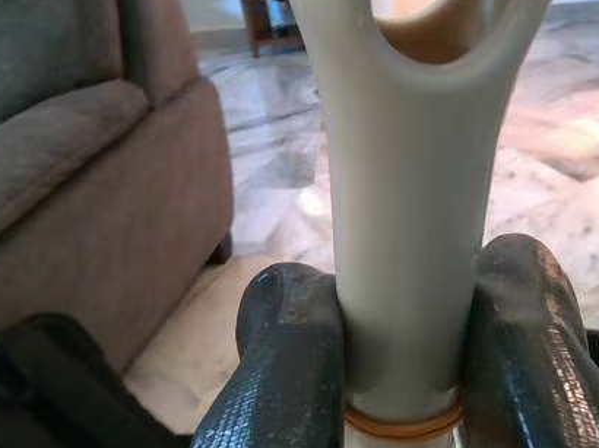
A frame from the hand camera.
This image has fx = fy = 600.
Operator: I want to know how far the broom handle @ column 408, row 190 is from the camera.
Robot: ~6.9 cm
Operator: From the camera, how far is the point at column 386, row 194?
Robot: ~7.0 cm
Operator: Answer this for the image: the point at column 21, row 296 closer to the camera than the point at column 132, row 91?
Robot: Yep
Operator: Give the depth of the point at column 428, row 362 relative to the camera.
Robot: ~8.5 cm
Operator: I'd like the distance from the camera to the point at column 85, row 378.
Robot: ~87.1 cm
